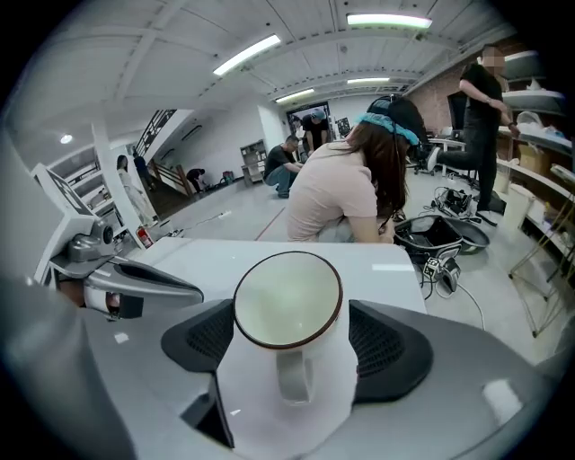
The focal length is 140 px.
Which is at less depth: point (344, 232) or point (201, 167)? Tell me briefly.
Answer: That's point (344, 232).
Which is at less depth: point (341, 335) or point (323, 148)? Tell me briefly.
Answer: That's point (341, 335).
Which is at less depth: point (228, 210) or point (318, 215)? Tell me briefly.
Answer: That's point (318, 215).
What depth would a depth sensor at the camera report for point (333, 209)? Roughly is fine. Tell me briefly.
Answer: Roughly 45 cm.
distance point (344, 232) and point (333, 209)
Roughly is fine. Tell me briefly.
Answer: Looks like 11 cm.
